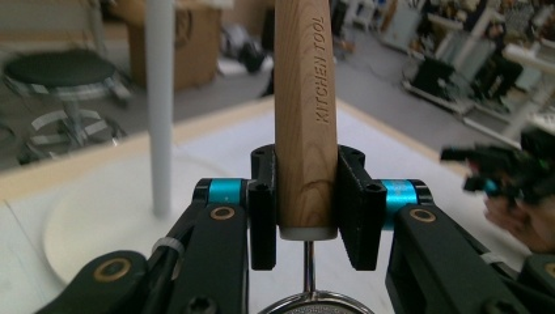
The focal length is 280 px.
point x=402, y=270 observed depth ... 6.9 cm
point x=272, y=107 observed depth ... 63.6 cm
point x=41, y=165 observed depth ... 35.0 cm
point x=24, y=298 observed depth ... 22.4 cm
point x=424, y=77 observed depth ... 293.3 cm
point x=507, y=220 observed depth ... 39.3 cm
